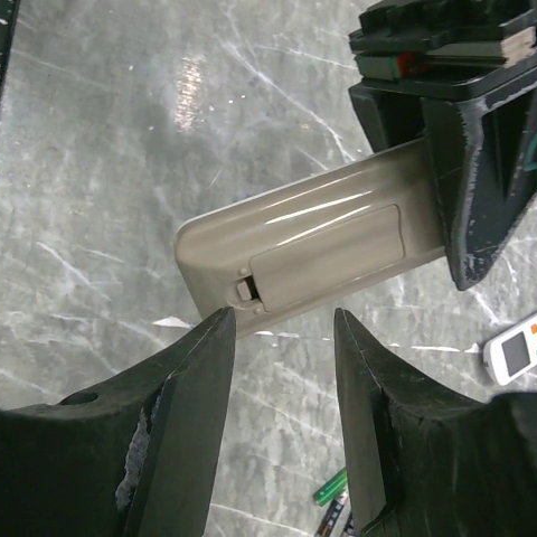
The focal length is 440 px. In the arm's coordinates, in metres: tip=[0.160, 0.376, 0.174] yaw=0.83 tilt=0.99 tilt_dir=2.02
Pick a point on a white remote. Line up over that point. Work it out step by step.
White remote: at (525, 346)
Going straight down, the gripper lands at: (272, 318)
Gap right in the picture ~ 0.345 m
Gap up in the picture ~ -0.060 m
Picture right, in the arm's axes = (cos(yaw), sin(yaw)) = (cos(0.83), sin(0.83)) = (0.675, 0.738)
Picture up, in the arm's axes = (-sin(yaw), cos(yaw)) = (-0.738, 0.675)
Move = gap right * picture right + gap up * picture up = 0.345 * (0.675, 0.738) + (-0.060) * (-0.738, 0.675) = (0.277, 0.214) m
New position = tip + move = (0.160, 0.376) + (0.277, 0.214) = (0.437, 0.590) m
Length of the move = sqrt(0.277**2 + 0.214**2) = 0.350 m
Already lined up (within 0.02 m)? 0.350 >= 0.02, so no
